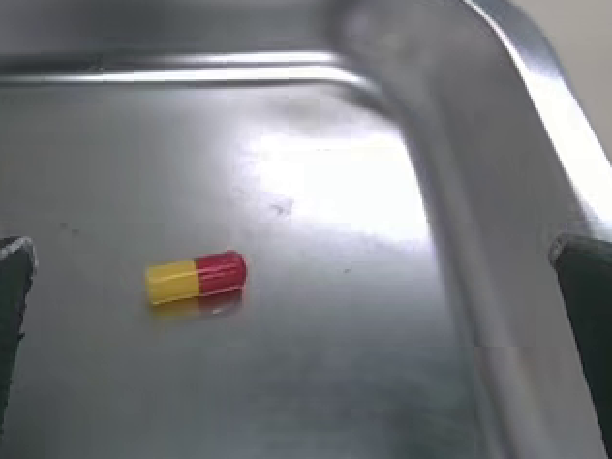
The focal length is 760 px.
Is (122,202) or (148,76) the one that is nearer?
(122,202)

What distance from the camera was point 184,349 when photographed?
141 millimetres

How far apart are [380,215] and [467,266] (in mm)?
21

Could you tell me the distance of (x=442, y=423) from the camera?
0.14 metres

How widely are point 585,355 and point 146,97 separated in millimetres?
119

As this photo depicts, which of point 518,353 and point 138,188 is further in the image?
point 138,188

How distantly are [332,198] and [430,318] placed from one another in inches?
1.33

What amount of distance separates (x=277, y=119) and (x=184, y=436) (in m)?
0.08

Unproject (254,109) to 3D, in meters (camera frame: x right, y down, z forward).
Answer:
(-0.012, -0.028, 0.180)

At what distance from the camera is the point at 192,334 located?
0.469ft

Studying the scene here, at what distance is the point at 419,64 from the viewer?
7.07 inches

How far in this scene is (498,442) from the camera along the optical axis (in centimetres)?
13.6

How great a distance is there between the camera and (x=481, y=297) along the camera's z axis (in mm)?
150

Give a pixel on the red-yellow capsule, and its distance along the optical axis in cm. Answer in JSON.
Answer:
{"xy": [192, 279], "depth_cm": 14.5}

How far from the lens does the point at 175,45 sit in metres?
0.18

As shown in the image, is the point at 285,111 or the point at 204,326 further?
the point at 285,111

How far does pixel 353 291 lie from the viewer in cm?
15.3

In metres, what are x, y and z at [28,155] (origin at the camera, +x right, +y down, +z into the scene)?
(-0.062, -0.016, 0.163)
